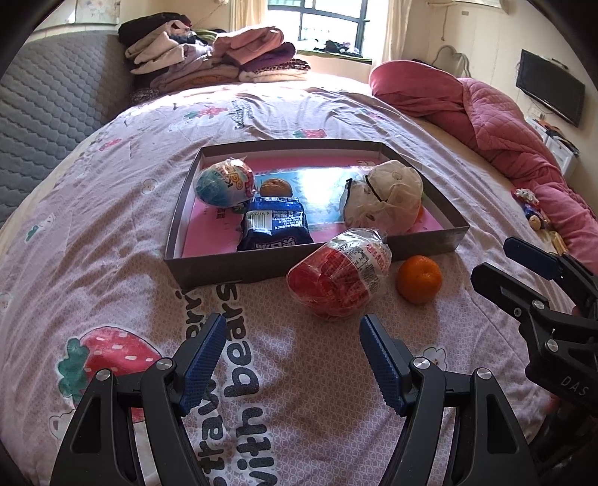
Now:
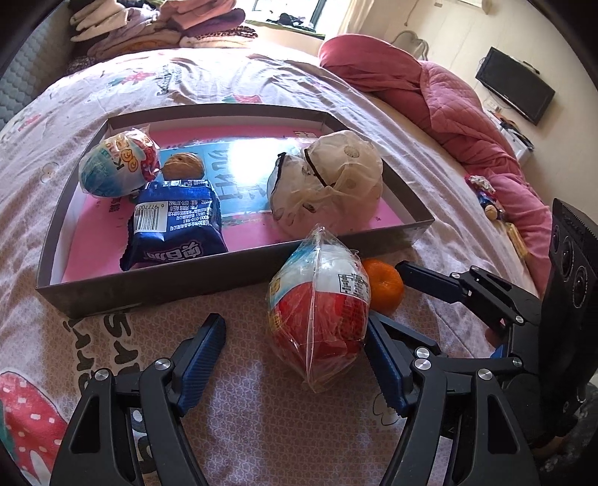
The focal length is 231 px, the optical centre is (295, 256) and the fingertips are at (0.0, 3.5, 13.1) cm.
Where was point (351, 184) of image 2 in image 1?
[399, 199]
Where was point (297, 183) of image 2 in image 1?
[361, 200]
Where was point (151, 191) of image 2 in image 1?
[258, 203]
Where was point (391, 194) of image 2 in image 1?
[435, 208]
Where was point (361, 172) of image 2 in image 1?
[405, 190]
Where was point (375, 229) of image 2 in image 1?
[418, 233]
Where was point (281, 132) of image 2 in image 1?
[346, 161]
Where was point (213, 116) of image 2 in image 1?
[290, 149]
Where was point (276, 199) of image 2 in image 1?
[347, 212]
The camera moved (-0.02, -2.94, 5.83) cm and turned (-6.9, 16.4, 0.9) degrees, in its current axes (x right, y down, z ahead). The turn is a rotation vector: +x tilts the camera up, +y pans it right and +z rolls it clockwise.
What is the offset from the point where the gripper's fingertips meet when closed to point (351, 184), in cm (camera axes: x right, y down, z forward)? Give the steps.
In image 1: (399, 199)
Lens distortion: too large to triangulate
Estimated depth ≈ 13.9 cm
Right of the camera ≈ 3.6 cm
Down from the camera ≈ -4.6 cm
From the fingertips = (right, down, depth) − fingertips = (3.6, -4.6, 13.9) − (0.0, 3.5, 13.1) = (3.6, -8.1, 0.8) cm
Is that point where the fingertips would close? no
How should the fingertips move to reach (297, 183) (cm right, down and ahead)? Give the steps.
In image 1: (361, 200)
Lens distortion: too large to triangulate
Estimated depth ≈ 14.2 cm
Right of the camera ≈ 0.1 cm
Down from the camera ≈ -4.7 cm
From the fingertips = (right, down, depth) − fingertips = (0.1, -4.7, 14.2) − (0.0, 3.5, 13.1) = (0.1, -8.2, 1.1) cm
Is that point where the fingertips would close? no
